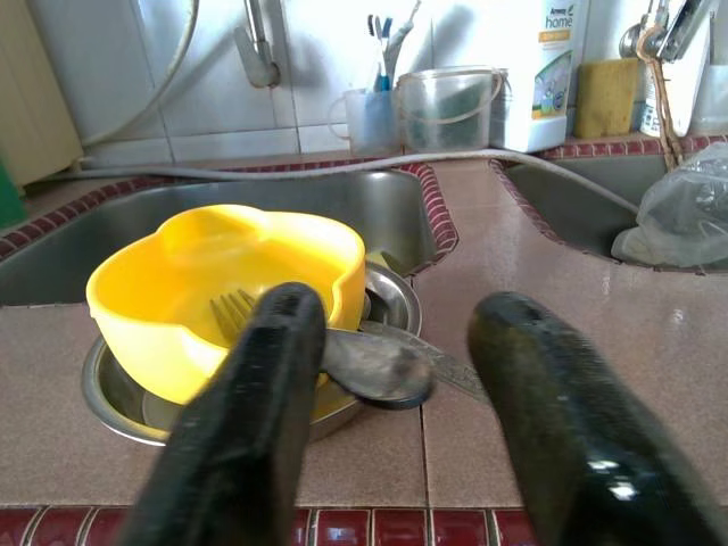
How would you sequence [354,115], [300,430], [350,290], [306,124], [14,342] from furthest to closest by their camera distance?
[306,124], [354,115], [14,342], [350,290], [300,430]

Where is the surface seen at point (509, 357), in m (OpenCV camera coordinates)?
(0.026, 0.016, 0.084)

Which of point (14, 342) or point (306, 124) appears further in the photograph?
point (306, 124)

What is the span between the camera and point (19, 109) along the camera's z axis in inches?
20.53

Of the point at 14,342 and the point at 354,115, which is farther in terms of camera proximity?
the point at 354,115

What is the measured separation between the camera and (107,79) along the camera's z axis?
61.1 cm

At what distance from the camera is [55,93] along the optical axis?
0.587 m

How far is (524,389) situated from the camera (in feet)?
0.249

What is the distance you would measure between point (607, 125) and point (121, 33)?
2.081 feet

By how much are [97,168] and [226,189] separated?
8.69 inches

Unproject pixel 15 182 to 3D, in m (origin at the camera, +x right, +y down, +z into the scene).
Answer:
(-0.390, -0.096, 0.505)

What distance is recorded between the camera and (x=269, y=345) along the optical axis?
2.96 inches

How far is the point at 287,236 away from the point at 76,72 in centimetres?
56.4

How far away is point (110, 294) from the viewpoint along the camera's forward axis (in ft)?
0.584

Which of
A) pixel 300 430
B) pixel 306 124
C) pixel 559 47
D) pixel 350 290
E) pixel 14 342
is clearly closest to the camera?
pixel 300 430

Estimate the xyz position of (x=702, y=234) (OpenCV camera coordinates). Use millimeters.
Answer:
(353, -37, 486)

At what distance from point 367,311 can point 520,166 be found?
38.5 cm

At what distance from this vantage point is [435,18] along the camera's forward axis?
1.877 ft

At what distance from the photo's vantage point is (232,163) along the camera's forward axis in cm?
62.0

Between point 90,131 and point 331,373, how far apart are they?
0.694 metres

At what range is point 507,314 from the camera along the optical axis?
3.65 inches

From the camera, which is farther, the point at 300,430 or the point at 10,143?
the point at 10,143

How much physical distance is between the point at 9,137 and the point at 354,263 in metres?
0.522
